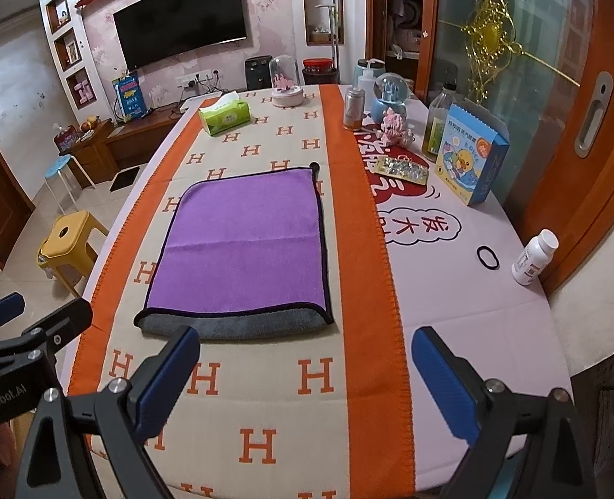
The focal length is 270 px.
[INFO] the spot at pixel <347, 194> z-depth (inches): 20.1
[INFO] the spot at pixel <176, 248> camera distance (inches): 17.7
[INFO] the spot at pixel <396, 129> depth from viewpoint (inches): 22.6
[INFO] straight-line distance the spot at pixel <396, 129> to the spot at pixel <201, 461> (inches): 28.6
